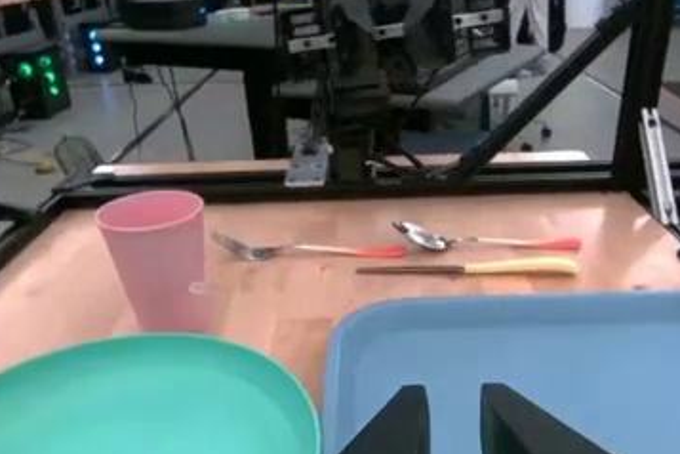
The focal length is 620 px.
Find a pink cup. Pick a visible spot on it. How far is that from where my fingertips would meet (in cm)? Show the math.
Where the fingertips would meet: at (448, 404), depth ≈ 11.0 cm
Pink cup: at (155, 281), depth ≈ 46.4 cm
Forward = object depth - fingertip depth = 46.4 - 11.0 = 35.4 cm
Right of the fingertips ≈ -18.8 cm
Down from the fingertips ≈ -3.1 cm
Distance = sqrt(forward^2 + right^2 + down^2) = sqrt(35.4^2 + (-18.8)^2 + (-3.1)^2) = 40.2 cm
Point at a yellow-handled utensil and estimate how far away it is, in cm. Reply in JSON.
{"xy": [532, 264], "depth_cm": 59.8}
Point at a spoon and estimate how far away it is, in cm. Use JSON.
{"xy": [431, 241], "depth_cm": 64.2}
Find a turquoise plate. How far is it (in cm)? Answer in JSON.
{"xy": [140, 439], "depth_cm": 40.7}
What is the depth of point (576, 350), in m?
0.484
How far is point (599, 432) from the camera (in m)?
0.403
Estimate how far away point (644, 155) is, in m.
0.746
